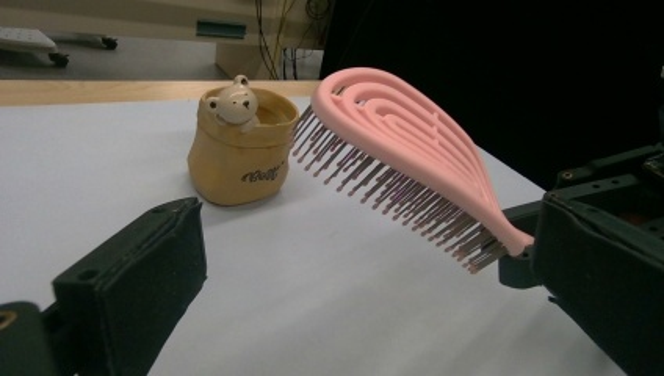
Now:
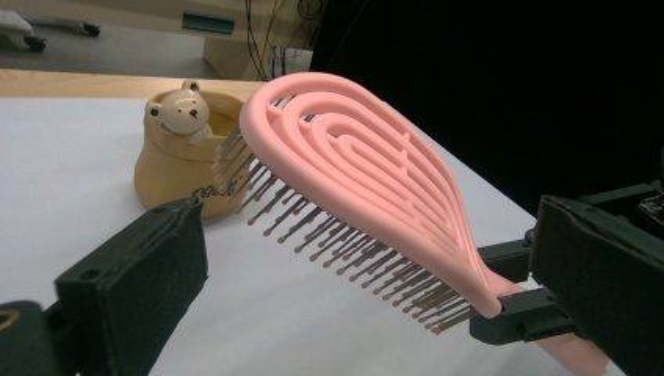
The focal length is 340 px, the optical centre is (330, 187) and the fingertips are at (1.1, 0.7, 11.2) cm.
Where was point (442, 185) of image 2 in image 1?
[466, 153]
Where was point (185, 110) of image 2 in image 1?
[239, 102]
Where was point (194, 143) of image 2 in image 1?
[245, 131]
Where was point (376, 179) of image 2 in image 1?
[418, 146]
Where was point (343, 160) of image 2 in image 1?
[393, 132]
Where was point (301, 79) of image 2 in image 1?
[351, 72]
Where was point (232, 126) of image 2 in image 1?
[270, 117]
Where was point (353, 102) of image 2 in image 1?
[391, 89]
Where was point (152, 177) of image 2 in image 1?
[207, 165]
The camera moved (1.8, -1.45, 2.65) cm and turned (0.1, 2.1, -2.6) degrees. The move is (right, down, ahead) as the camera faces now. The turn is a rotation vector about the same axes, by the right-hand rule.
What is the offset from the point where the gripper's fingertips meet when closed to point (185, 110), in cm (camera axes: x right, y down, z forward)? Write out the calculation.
Same point in image 1: (239, 102)
Lens distortion: small
With the camera's turn undone = (239, 102) rotated by (-0.1, -2.1, 2.6) degrees = (230, 97)
Parallax in x = 230 - 185 = 45 px
Pixels from centre = 230 - 330 = -100 px
Depth = (focal length * move right - pixels from centre * move ahead) / parallax = (340 * 1.8 - (-100) * 2.65) / 45 = (612 - (-265)) / 45 = 877 / 45 = 19.5 cm
Right of the camera = (x - centre x) * depth / focal length = (185 - 330) * 19.5 / 340 = -8.3 cm
Down from the camera = (y - centre y) * depth / focal length = (110 - 187) * 19.5 / 340 = -4.4 cm
From the fingertips = (right, down, depth) - fingertips = (-8.3, -4.4, 19.5) - (1.1, 0.7, 11.2) = (-9.4, -5.1, 8.3) cm
Between the fingers? no
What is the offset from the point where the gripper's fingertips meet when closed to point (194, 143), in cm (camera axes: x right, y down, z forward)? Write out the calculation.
Same point in image 1: (245, 131)
Lens distortion: small
With the camera's turn undone = (245, 131) rotated by (-0.1, -2.1, 2.6) degrees = (234, 127)
Parallax in x = 234 - 194 = 40 px
Pixels from centre = 234 - 330 = -96 px
Depth = (focal length * move right - pixels from centre * move ahead) / parallax = (340 * 1.8 - (-96) * 2.65) / 40 = (612 - (-254.4)) / 40 = 866.4 / 40 = 21.7 cm
Right of the camera = (x - centre x) * depth / focal length = (194 - 330) * 21.7 / 340 = -8.7 cm
Down from the camera = (y - centre y) * depth / focal length = (143 - 187) * 21.7 / 340 = -2.8 cm
From the fingertips = (right, down, depth) - fingertips = (-8.7, -2.8, 21.7) - (1.1, 0.7, 11.2) = (-9.8, -3.5, 10.5) cm
Between the fingers? no
